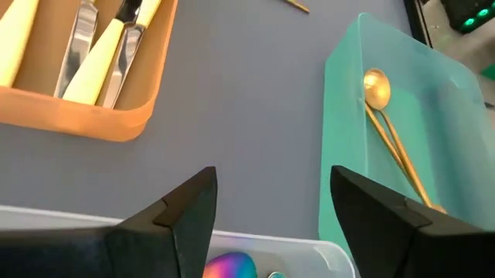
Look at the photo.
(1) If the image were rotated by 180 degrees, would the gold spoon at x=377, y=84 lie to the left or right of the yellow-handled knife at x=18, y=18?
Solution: left
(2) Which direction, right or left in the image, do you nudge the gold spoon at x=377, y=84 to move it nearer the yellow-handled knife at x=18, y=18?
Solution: left
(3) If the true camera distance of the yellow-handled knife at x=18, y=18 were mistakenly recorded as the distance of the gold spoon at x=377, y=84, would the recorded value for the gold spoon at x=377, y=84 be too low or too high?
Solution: too low
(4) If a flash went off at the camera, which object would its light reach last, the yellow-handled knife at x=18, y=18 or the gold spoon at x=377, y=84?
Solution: the gold spoon
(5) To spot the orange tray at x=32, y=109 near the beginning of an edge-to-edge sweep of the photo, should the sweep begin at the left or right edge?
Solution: left
